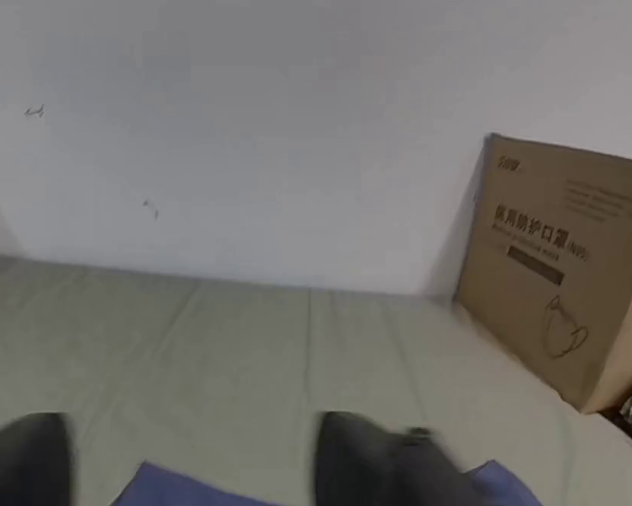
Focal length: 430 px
Compute the depth of point (263, 291) in camera coordinates.
[A] 158.5 centimeters
[B] 109.4 centimeters
Answer:
B
need distance point (263, 291) to point (481, 171)
[A] 284.2 centimeters
[B] 144.2 centimeters
[C] 37.1 centimeters
[D] 73.1 centimeters
Answer:
D
Measure the straight-line distance from point (158, 168) to point (442, 269).
[A] 347.9 centimeters
[B] 87.3 centimeters
[C] 174.3 centimeters
Answer:
B
What's the length of the vector from point (82, 54) to point (525, 217)?
[A] 249.5 centimeters
[B] 119.2 centimeters
[C] 57.0 centimeters
[D] 522.0 centimeters
Answer:
B
If you measured from the camera, would point (249, 165) or point (442, 269) be closer?
[A] point (249, 165)
[B] point (442, 269)
Answer:
A
Estimate the distance from the camera to point (525, 217).
[A] 181.6 centimeters
[B] 36.0 centimeters
[C] 61.8 centimeters
[D] 105.9 centimeters
Answer:
D
Is it point (82, 54) or point (481, 171) that's closer to the camera?
[A] point (481, 171)
[B] point (82, 54)
Answer:
B
